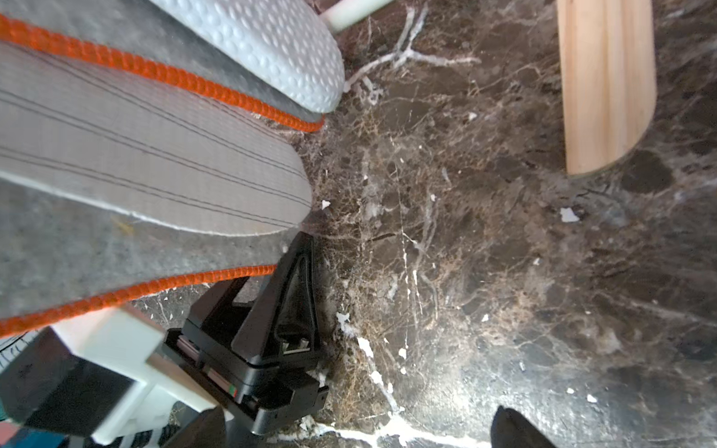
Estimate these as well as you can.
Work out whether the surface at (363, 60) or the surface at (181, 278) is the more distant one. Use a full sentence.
Of the surface at (363, 60) and the surface at (181, 278), the more remote from the camera is the surface at (363, 60).

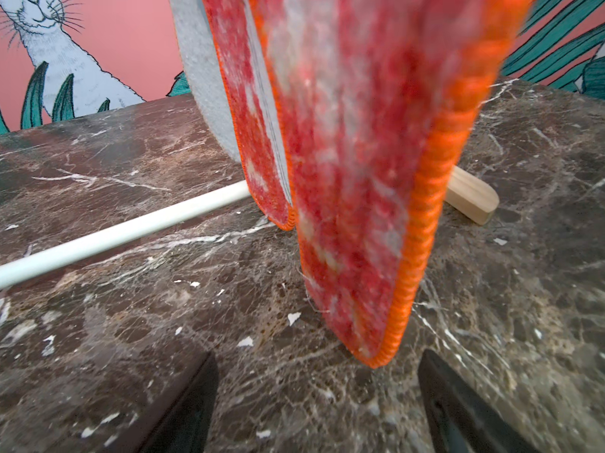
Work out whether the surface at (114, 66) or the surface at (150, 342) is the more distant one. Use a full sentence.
Of the surface at (114, 66) and the surface at (150, 342), the more remote from the camera is the surface at (114, 66).

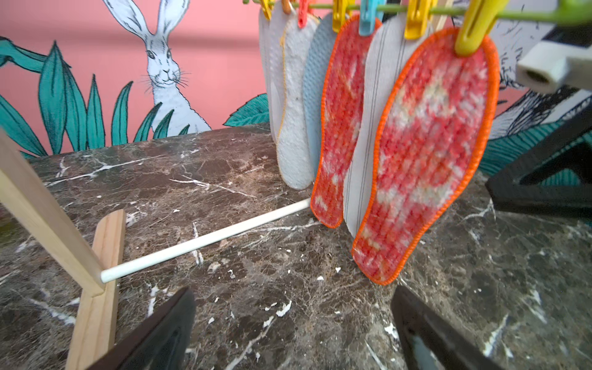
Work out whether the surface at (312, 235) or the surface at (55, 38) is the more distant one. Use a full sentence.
Of the surface at (312, 235) and the surface at (55, 38), the more remote from the camera is the surface at (55, 38).

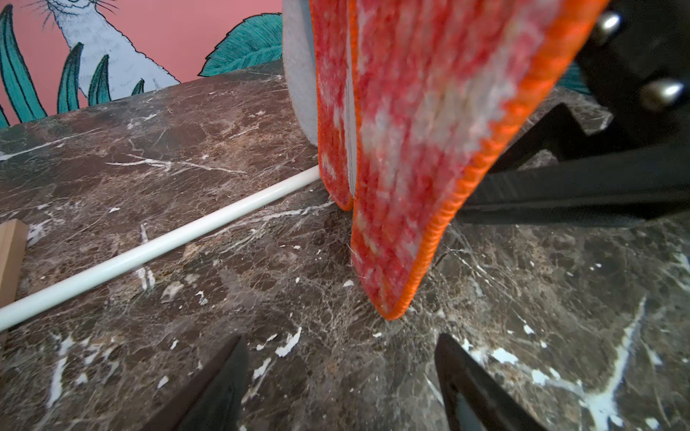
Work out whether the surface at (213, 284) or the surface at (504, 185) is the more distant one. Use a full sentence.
Of the surface at (213, 284) and the surface at (504, 185), the more remote from the camera is the surface at (213, 284).

